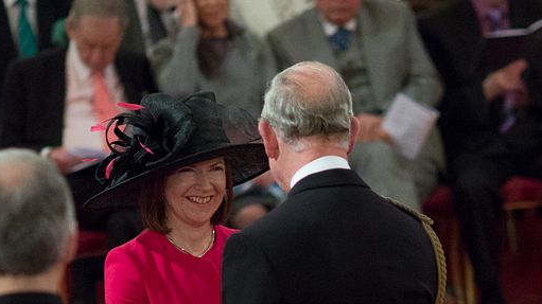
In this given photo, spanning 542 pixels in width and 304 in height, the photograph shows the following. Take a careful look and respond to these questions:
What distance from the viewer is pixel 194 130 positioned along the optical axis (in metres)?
5.83

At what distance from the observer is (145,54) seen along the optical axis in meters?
11.1

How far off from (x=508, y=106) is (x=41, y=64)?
240cm

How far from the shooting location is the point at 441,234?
37.2 feet

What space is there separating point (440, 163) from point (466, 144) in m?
0.18

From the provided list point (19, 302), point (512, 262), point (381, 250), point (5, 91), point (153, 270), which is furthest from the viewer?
point (512, 262)

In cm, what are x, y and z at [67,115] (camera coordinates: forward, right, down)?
(1063, -88, -16)

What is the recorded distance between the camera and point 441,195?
36.7 ft

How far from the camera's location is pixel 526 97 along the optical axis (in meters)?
11.8

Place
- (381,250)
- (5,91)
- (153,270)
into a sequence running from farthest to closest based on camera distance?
(5,91)
(153,270)
(381,250)

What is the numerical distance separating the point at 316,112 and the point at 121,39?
6.07 metres

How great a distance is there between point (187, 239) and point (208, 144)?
0.93 feet

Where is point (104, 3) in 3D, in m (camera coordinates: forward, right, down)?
(10.40, -0.70, -0.62)

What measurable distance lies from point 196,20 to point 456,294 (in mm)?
1706

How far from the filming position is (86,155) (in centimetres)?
1021

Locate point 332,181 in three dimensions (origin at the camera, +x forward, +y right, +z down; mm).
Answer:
(4908, 122, 59)

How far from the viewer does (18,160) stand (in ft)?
12.6

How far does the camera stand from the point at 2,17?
11.2 meters

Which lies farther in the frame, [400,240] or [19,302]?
[400,240]

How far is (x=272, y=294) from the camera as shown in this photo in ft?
15.3

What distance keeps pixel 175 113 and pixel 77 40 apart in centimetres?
478

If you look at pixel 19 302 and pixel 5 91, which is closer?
pixel 19 302
